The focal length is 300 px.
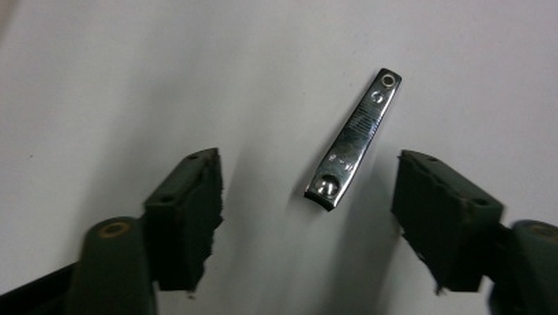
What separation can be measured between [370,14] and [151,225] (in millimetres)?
112

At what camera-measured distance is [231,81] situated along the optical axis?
0.119 m

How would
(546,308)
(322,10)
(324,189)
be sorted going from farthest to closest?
(322,10) → (324,189) → (546,308)

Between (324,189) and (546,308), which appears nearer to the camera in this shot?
(546,308)

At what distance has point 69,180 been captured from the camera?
11.6cm

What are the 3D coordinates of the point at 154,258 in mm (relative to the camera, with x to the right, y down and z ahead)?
(-28, 22, 66)

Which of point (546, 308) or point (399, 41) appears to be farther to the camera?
point (399, 41)

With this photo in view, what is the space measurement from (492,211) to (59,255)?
0.458 feet

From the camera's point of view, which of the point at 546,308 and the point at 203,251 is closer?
the point at 546,308

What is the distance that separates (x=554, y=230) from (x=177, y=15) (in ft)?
0.459

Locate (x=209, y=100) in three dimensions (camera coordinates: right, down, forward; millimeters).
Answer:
(-28, -22, 118)

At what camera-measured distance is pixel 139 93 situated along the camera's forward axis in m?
0.120

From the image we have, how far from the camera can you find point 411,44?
0.117 meters

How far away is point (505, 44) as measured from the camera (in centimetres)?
11.5

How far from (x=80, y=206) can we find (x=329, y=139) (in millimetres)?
99

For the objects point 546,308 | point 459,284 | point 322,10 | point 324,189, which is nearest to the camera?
point 546,308

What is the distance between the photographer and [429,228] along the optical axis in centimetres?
7.4

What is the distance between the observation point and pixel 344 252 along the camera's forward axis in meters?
0.106

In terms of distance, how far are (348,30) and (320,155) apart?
52 millimetres

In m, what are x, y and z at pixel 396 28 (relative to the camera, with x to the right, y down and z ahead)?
(0.047, -0.052, 0.118)

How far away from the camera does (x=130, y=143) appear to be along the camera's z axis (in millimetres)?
117

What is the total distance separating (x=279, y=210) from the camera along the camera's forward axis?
0.360ft

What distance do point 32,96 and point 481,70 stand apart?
0.180 metres
